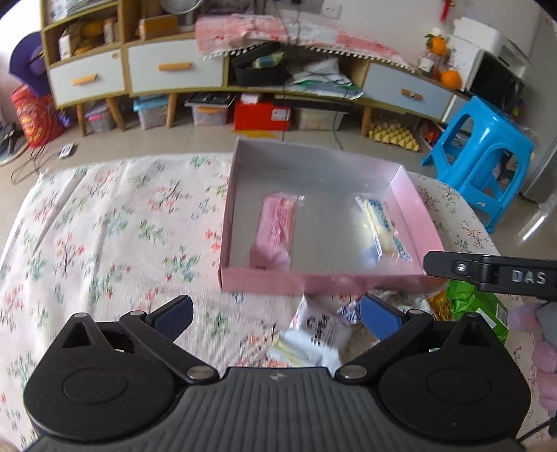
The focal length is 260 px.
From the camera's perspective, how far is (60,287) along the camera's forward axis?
205 mm

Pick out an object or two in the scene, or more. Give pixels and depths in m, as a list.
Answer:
- blue stool (487, 153): 0.655 m
- white packet (317, 334): 0.191 m
- green packet (477, 306): 0.209 m
- blue-and-yellow packet (381, 226): 0.295 m
- pink snack packet (277, 229): 0.256 m

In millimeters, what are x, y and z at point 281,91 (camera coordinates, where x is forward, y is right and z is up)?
(873, 20, 546)

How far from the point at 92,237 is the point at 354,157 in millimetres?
357

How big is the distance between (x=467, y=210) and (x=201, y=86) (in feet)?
3.015

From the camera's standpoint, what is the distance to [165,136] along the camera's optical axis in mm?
930

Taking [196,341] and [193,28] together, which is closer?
[196,341]

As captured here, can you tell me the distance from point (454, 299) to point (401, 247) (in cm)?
9.0

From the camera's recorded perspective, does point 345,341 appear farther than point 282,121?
No

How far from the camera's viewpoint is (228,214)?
255 millimetres

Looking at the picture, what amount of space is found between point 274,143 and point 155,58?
2.480ft

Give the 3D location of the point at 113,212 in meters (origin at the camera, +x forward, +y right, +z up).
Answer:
(0.272, -0.199, 0.029)

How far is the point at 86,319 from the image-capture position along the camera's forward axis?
0.075 meters

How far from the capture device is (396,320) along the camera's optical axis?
9.6 centimetres

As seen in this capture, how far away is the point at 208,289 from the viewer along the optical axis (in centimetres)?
23.8

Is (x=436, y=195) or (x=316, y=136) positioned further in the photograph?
(x=316, y=136)

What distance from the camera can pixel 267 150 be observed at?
0.334 metres

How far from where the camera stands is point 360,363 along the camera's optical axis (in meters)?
0.063
